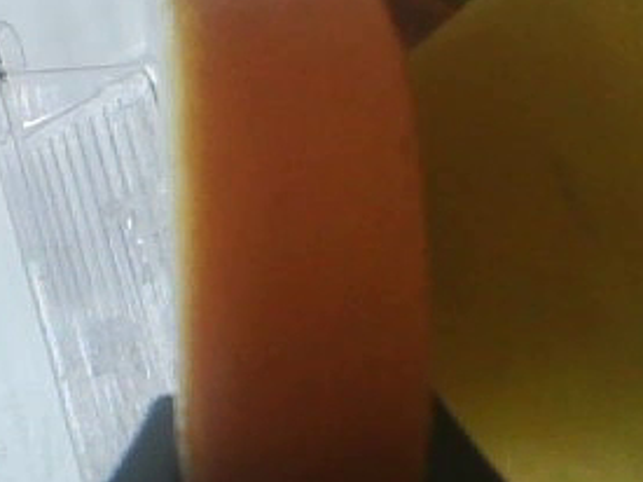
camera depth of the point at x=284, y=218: 86 mm
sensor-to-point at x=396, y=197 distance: 88 mm
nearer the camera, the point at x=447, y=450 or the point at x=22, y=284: the point at x=447, y=450
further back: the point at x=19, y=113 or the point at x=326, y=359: the point at x=19, y=113
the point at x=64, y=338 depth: 402 mm
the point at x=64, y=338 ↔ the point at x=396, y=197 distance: 330 mm
